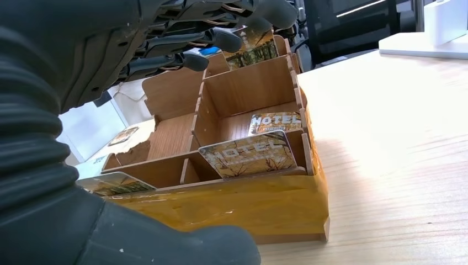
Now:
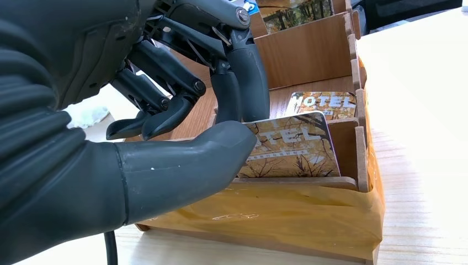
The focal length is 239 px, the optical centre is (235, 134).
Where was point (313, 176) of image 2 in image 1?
[278, 169]
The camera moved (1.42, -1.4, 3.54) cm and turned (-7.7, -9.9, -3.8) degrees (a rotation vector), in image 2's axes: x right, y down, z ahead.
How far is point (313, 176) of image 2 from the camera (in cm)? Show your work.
Same point in image 1: (278, 169)
Lens distortion: small
With the camera's turn undone = (278, 169) rotated by (7.7, 9.9, 3.8) degrees = (320, 142)
Shift in y = 142 − 176 = -34 px
Pixels from centre = 142 − 134 = 8 px
Depth = (focal length × move down − pixels from centre × move ahead) ÷ shift = (239 × (-1.4) − 8 × 3.54) ÷ (-34) = (-334.6 − 28.32) ÷ (-34) = -362.92 ÷ (-34) = 10.7 cm
